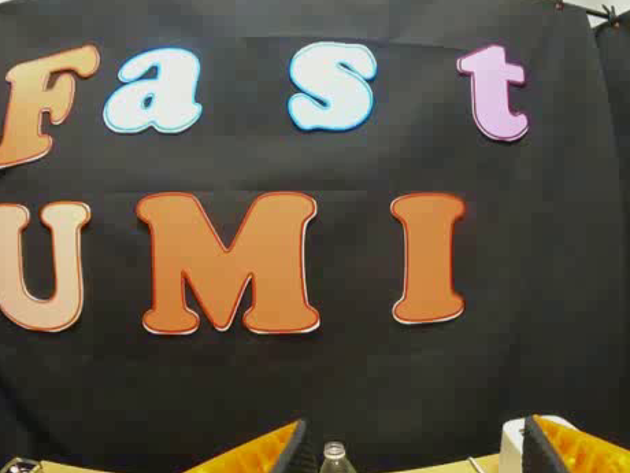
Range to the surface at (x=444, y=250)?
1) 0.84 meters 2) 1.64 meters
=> 1
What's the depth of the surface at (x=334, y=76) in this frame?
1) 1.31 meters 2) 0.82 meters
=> 2
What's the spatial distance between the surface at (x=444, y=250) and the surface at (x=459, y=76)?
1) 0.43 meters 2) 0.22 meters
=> 1
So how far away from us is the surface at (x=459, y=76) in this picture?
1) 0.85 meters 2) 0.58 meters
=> 1
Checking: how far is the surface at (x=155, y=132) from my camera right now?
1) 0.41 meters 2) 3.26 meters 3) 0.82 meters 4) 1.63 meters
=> 3
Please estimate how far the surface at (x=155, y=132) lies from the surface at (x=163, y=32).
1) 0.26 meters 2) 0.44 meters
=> 1
